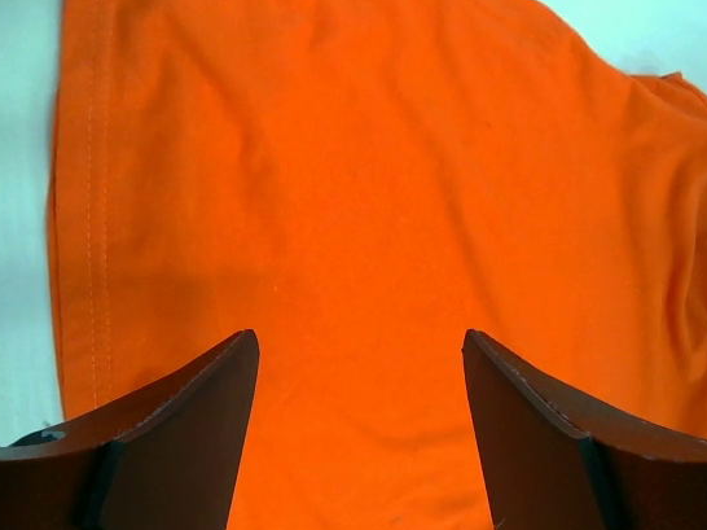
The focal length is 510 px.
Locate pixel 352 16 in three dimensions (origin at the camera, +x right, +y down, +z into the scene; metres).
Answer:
(-0.001, -0.128, 0.262)

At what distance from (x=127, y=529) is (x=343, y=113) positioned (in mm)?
223

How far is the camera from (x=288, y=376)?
24.9 centimetres

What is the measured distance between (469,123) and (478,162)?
0.023 meters

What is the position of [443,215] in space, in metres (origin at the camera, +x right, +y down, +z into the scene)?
(0.050, -0.028, 0.289)

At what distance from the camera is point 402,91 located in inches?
10.81

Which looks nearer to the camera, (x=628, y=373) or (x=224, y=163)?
(x=224, y=163)

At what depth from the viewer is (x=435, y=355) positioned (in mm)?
288

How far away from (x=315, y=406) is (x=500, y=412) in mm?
161

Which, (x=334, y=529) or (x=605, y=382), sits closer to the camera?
(x=334, y=529)

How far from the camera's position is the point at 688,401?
0.406m

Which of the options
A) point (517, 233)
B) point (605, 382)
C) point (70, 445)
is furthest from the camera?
point (605, 382)

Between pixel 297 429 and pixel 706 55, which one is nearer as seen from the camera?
pixel 297 429

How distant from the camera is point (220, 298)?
0.765ft

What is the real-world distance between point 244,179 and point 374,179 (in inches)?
2.77

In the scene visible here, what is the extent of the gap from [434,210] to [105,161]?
0.167m

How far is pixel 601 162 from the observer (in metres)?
0.353

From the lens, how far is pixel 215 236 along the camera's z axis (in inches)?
9.10

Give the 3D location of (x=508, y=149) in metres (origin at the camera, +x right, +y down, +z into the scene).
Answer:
(0.094, -0.071, 0.312)

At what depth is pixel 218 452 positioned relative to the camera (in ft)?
0.359

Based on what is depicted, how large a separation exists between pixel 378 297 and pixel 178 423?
188mm

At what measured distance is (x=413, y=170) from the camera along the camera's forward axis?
10.98 inches

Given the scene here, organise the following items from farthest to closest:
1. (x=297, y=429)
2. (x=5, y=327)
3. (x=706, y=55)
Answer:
(x=706, y=55)
(x=297, y=429)
(x=5, y=327)
